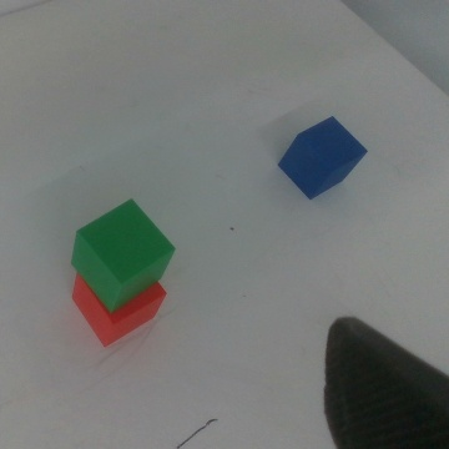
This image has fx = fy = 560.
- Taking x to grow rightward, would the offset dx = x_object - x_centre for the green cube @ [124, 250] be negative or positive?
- negative
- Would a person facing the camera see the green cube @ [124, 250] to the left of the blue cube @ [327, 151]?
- no
